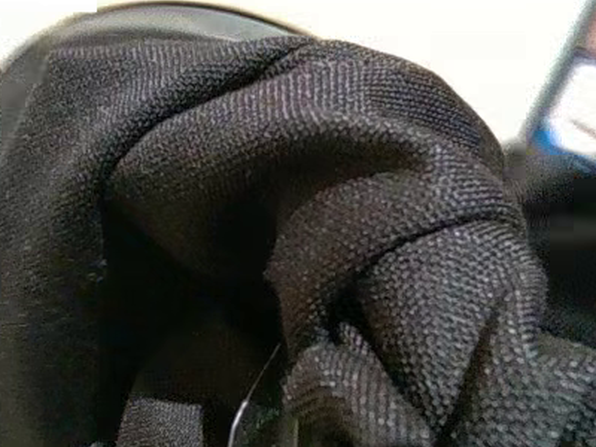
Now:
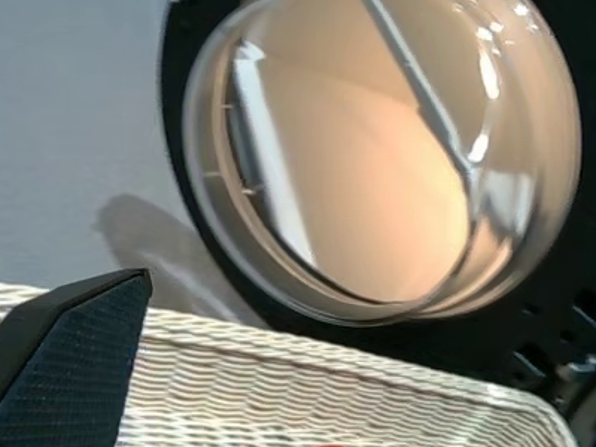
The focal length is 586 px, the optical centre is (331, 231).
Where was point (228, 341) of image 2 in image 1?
out of view
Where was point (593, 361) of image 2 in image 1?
hidden
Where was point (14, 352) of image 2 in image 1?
on the gripper
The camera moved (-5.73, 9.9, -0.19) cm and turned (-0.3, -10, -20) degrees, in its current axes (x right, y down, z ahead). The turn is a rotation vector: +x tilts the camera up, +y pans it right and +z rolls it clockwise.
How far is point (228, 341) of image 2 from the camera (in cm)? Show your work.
Match in image 1: out of view, so can't triangulate
Depth: about 29.7 cm
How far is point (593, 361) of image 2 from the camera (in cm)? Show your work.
Match in image 1: hidden, so can't triangulate
Depth: about 42.0 cm
